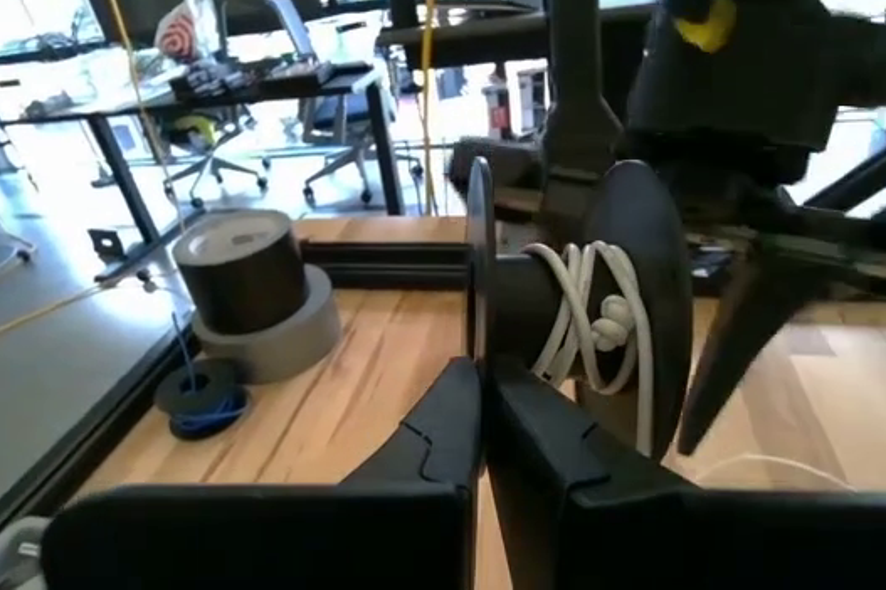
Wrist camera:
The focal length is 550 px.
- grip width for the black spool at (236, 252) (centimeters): 9.9
